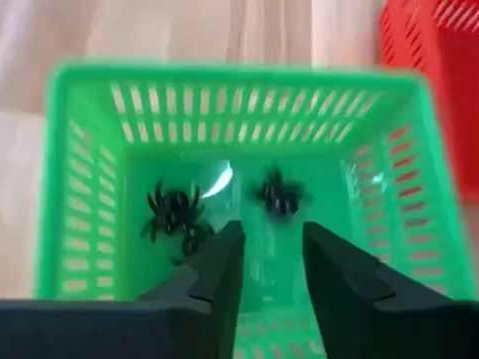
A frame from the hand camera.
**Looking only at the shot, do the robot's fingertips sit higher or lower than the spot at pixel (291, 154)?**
lower

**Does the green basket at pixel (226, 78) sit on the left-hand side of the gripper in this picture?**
yes

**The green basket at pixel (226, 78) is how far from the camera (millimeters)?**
127 mm

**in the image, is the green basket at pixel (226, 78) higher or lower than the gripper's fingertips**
higher

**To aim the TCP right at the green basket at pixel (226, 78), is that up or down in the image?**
up

